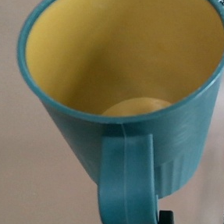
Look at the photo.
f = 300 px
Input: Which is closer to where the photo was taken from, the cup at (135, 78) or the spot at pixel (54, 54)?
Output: Should be the spot at pixel (54, 54).
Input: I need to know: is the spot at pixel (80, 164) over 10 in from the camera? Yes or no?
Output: yes
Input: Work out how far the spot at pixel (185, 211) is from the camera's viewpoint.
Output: About 1.110 m.
